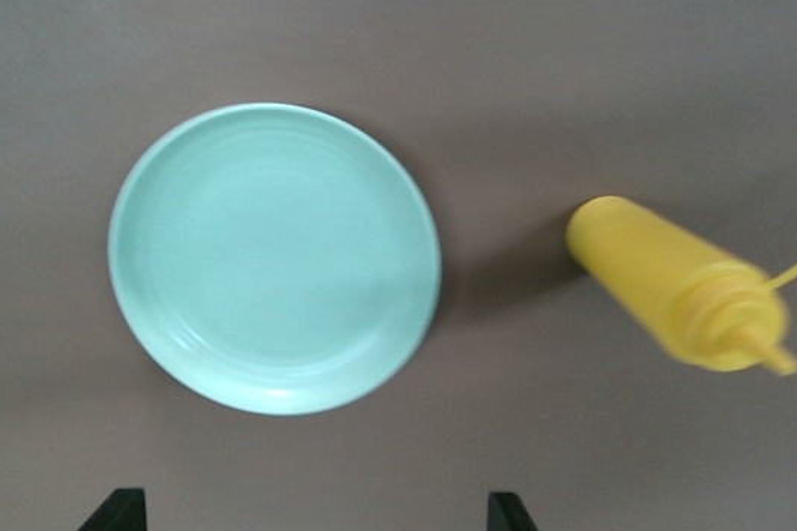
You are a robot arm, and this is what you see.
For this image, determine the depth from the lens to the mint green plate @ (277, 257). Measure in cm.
Roughly 37.4 cm
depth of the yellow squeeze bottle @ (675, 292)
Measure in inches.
Roughly 9.7 in
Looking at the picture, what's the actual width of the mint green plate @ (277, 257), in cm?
Roughly 20.0 cm
